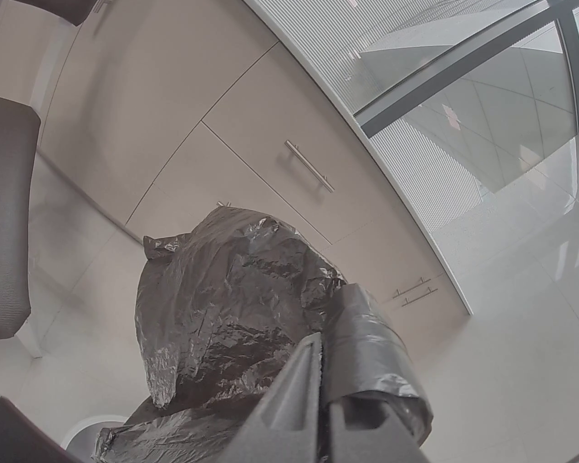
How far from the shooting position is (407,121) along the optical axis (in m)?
0.879

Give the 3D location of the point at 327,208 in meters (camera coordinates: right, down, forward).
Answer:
(0.093, -0.057, 0.565)

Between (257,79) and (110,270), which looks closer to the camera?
(257,79)

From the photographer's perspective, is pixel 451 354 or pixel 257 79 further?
pixel 451 354

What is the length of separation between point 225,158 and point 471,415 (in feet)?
3.931

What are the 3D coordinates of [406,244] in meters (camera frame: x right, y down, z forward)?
(0.327, 0.039, 0.616)

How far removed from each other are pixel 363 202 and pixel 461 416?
0.932 m

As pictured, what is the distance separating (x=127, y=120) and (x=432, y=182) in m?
1.237

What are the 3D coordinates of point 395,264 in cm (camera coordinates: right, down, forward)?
(32.1, 10.2, 67.1)

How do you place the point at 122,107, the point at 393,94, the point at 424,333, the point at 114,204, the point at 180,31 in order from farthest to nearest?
the point at 424,333, the point at 393,94, the point at 114,204, the point at 122,107, the point at 180,31

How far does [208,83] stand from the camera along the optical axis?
397 millimetres

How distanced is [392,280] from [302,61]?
2.200ft

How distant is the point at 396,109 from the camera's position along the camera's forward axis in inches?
29.57

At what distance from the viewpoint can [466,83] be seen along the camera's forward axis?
2.399ft

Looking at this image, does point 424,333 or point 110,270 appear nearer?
point 110,270

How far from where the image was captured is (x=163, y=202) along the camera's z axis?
1.991 ft

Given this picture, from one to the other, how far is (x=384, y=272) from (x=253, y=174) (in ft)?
1.624

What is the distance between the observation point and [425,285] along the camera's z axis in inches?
28.60

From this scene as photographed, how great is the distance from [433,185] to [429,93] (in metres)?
0.504

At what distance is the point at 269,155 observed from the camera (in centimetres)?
48.8

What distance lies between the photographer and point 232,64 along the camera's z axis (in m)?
0.371

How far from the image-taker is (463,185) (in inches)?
40.50

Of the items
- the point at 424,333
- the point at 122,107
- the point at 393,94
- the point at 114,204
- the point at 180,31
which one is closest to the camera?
the point at 180,31
